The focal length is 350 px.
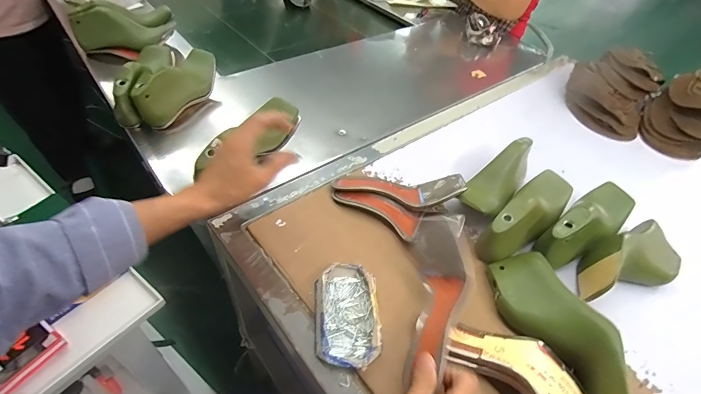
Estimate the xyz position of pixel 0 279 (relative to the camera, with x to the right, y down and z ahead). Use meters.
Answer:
(-0.294, 0.069, 0.294)

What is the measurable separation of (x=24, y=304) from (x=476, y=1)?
54.10 inches

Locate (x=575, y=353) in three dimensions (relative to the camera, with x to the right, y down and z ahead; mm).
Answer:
(267, 187, 416)

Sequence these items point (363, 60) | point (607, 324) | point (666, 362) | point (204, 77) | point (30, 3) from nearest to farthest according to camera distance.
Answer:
point (607, 324), point (666, 362), point (204, 77), point (363, 60), point (30, 3)

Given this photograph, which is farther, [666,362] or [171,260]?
[171,260]

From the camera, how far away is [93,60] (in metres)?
0.842

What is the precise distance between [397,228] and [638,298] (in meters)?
0.384

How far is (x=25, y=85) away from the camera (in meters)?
1.261

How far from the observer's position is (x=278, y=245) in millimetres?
525

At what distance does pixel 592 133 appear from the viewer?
2.671 ft

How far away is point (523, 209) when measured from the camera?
0.514 metres

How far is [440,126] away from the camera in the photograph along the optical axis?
2.556ft

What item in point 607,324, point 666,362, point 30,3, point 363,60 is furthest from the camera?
point 30,3

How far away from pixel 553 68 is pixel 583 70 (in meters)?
0.160

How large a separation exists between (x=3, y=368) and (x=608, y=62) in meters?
1.288

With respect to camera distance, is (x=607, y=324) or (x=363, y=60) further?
(x=363, y=60)

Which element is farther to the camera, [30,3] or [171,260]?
[30,3]

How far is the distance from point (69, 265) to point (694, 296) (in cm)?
85.2

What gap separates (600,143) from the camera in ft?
2.610

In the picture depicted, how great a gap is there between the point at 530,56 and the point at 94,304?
1.419m

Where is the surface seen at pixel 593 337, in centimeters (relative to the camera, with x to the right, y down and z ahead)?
(28.1, 16.3, 40.4)

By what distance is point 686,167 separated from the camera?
753mm

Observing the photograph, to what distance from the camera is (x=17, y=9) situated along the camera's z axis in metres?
1.037
